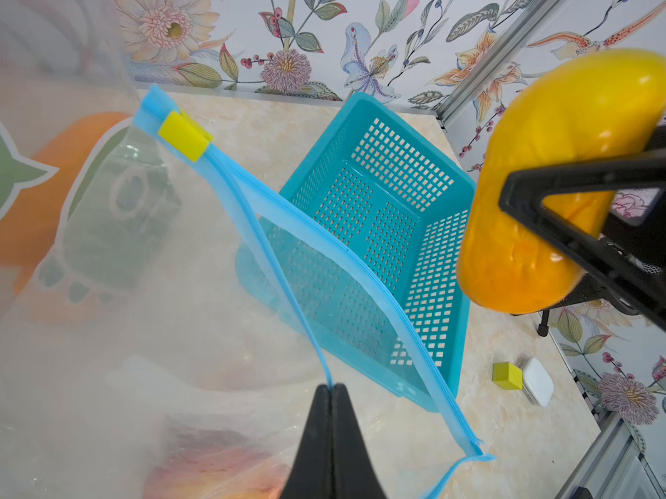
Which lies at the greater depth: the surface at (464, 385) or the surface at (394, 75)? The farther one is the surface at (394, 75).
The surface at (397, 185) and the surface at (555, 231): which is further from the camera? The surface at (397, 185) sits farther back.
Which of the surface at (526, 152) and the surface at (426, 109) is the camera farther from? The surface at (426, 109) is deeper.
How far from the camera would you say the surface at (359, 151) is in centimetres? It's roughly 47.8 cm from the lens.
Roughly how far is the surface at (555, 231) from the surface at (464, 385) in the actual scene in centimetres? Estimated: 40.7 cm.
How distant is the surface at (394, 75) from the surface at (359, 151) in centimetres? About 24.2 cm, straight-line.
